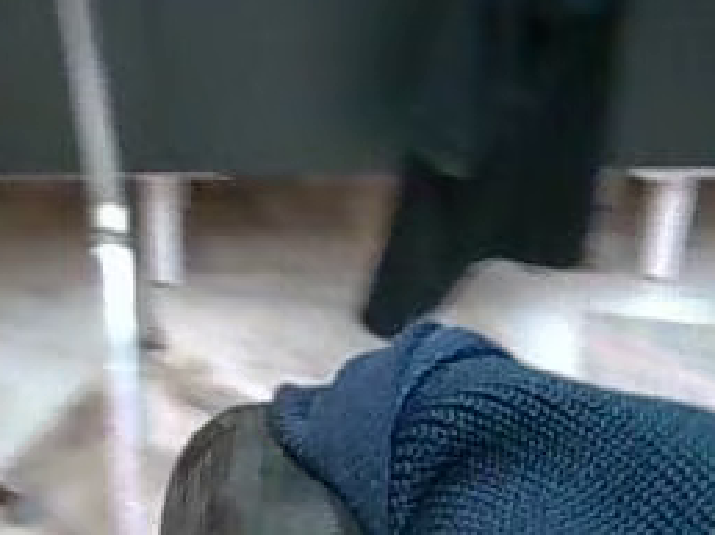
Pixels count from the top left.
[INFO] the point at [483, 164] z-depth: 1.103 metres
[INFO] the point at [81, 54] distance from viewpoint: 1.049 metres
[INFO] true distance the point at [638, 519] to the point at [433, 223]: 1.074 metres
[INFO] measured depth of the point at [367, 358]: 0.083 metres
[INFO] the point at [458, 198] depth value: 1.126 metres
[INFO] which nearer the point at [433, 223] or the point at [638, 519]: the point at [638, 519]
